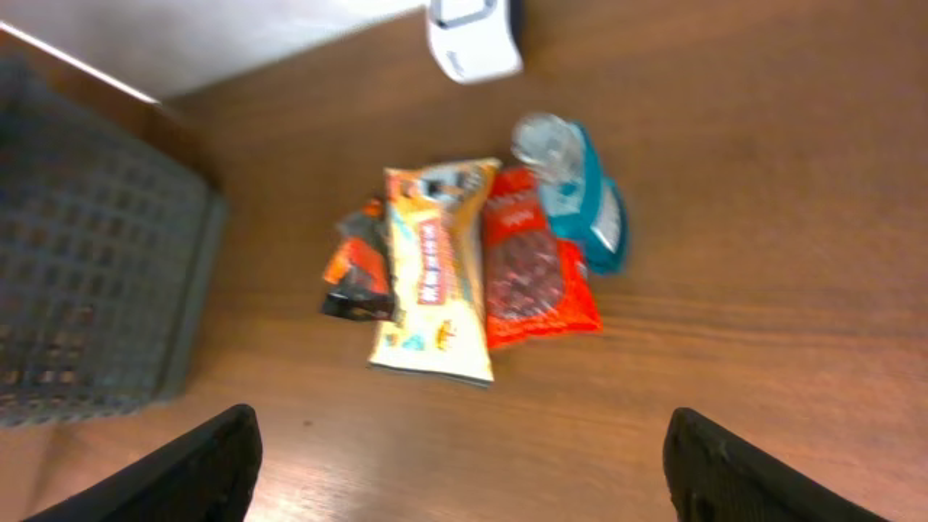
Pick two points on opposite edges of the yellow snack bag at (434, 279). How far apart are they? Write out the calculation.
Actual span ≈ 19.7 cm
Endpoints: (431, 371), (438, 165)
Apparent span = √((438 - 431)² + (371 - 165)²) = 206 px
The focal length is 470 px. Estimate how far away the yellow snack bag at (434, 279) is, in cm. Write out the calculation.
Distance from the camera = focal length × actual span / apparent span = 470 × 19.7 / 206 = 44.9 cm
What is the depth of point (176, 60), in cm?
82.3
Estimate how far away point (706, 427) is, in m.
0.082
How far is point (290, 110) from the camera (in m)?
0.717
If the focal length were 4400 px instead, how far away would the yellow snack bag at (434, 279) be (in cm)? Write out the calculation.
Distance from the camera = focal length × actual span / apparent span = 4400 × 19.7 / 206 = 420.8 cm
